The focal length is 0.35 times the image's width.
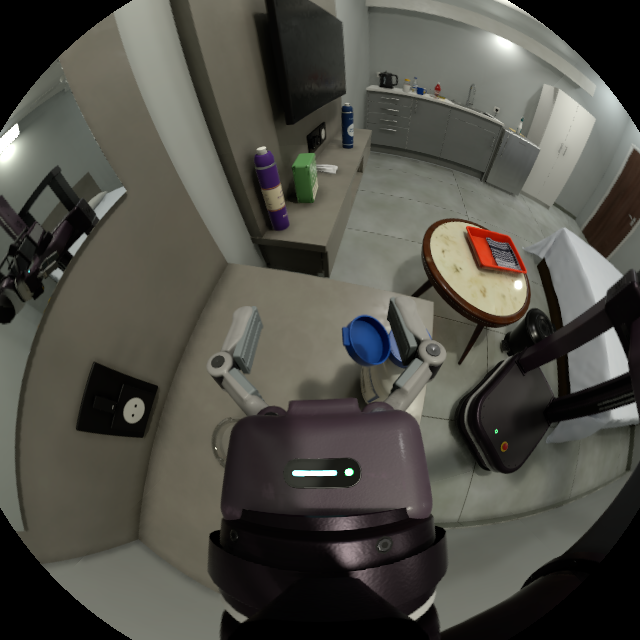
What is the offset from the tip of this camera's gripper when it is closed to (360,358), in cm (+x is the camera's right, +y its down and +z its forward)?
(2.7, 3.2, 3.4)

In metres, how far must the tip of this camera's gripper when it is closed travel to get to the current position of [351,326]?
0.05

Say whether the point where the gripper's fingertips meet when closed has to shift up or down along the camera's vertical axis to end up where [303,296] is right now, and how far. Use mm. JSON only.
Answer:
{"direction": "up", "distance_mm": 42}

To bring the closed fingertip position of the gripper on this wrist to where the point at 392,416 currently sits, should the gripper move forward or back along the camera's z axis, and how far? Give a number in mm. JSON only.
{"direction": "back", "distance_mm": 64}

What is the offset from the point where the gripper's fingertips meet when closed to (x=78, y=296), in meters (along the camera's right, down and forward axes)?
(-0.313, -0.025, 0.045)

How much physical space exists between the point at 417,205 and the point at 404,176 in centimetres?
57.4

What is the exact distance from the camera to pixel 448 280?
0.79 meters

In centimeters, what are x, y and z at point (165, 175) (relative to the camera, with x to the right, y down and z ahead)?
(-25.0, -23.3, 24.6)

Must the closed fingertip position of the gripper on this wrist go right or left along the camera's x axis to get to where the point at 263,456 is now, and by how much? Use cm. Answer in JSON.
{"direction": "left", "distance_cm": 1.7}

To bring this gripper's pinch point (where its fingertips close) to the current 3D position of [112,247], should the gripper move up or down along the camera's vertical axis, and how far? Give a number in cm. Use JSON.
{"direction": "up", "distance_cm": 9.6}

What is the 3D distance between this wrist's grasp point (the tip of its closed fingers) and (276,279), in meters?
0.37

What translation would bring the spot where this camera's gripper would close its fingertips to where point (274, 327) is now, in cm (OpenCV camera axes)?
(-8.8, 1.9, 29.8)

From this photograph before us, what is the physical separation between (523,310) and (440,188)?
1.82 metres

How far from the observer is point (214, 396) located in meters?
0.37

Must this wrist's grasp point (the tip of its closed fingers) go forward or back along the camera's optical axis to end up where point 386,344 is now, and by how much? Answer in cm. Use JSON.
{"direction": "forward", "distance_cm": 5.5}

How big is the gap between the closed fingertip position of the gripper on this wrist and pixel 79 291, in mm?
316

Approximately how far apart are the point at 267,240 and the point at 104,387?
0.53 m

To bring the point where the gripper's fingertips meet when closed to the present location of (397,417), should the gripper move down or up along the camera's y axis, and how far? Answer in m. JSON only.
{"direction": "down", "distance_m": 0.032}

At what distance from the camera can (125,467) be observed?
23.9 cm

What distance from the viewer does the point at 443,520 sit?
28.17 inches
